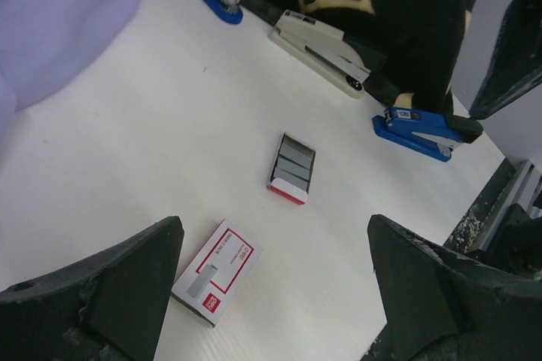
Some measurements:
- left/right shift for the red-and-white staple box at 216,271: Left by 0.043 meters
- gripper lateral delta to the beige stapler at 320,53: Right by 0.058 meters
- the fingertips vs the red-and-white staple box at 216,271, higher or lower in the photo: Higher
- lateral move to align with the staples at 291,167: Right by 0.015 meters
